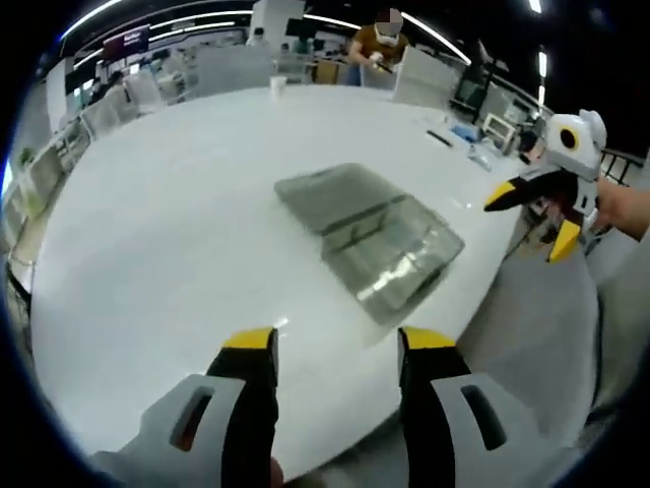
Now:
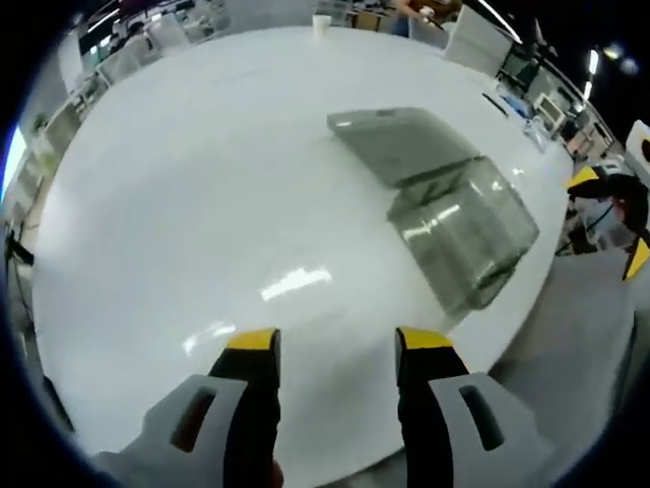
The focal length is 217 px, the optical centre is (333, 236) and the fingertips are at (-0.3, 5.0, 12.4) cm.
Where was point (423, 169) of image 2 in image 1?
[342, 216]
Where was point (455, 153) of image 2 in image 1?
[379, 197]
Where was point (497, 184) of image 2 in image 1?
[421, 215]
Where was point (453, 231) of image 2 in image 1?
[380, 261]
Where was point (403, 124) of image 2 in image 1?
[334, 181]
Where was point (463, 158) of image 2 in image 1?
[380, 202]
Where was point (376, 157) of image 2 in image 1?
[308, 213]
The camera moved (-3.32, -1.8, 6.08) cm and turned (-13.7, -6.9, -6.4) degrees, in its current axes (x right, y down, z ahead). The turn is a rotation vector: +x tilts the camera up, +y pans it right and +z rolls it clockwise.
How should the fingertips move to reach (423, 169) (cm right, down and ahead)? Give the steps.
Same point in image 1: (342, 216)
Lens distortion: too large to triangulate
Depth by eye: about 19.4 cm
Right of the camera: about 8.8 cm
Down from the camera: about -6.7 cm
Offset = (right, down, depth) - fingertips = (8.8, -6.7, 19.4) - (-0.3, 5.0, 12.4) = (9.1, -11.7, 7.0) cm
Between the fingers? no
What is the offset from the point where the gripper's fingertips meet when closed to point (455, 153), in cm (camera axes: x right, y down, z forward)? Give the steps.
Same point in image 1: (379, 197)
Lens distortion: too large to triangulate
Depth by eye: about 21.9 cm
Right of the camera: about 14.8 cm
Down from the camera: about -10.2 cm
Offset = (right, down, depth) - fingertips = (14.8, -10.2, 21.9) - (-0.3, 5.0, 12.4) = (15.1, -15.2, 9.5) cm
Between the fingers? no
